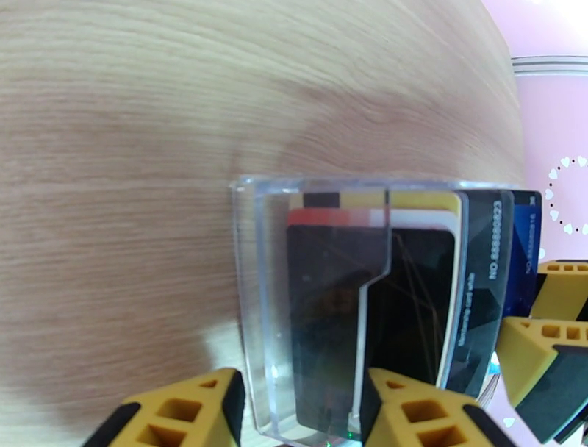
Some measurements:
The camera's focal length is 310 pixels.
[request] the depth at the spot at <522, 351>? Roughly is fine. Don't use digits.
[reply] Nine centimetres
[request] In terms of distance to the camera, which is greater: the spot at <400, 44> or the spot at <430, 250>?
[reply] The spot at <400, 44>
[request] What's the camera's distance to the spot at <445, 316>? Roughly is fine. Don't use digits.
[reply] Eight centimetres
